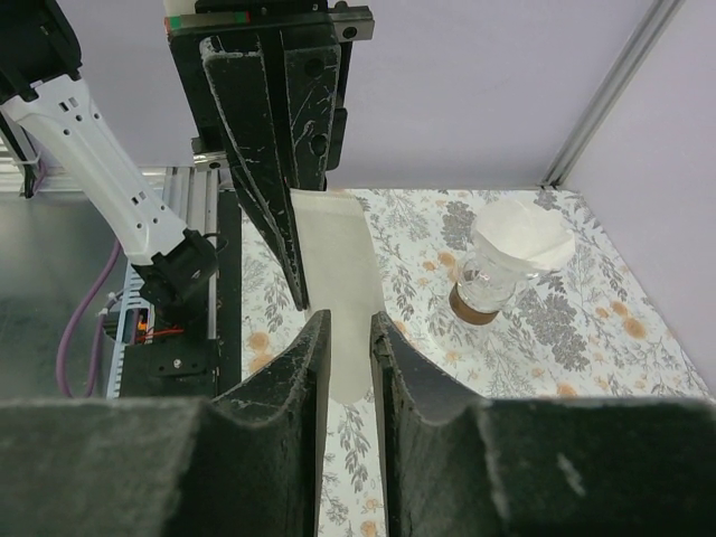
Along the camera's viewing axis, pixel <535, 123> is 87 cm out.
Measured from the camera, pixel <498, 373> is 64 cm away.
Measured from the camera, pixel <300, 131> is 18 cm away.
